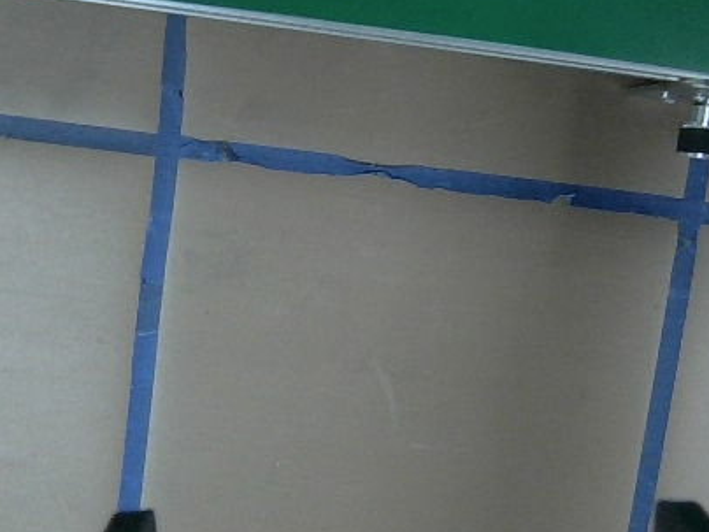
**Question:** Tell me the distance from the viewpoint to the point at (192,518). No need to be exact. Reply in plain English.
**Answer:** Around 15 in.

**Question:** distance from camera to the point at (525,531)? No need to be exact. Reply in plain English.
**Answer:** Maybe 16 in.

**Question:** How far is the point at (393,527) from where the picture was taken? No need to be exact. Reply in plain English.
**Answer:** The point at (393,527) sits about 15 in away.

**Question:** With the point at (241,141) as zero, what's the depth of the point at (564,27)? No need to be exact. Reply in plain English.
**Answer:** Around -3 in, I think.

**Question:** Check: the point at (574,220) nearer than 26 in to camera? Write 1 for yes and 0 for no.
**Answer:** 1

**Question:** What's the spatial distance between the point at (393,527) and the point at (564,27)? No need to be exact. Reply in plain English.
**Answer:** ~9 in

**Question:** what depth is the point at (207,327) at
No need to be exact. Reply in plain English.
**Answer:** Close to 15 in.

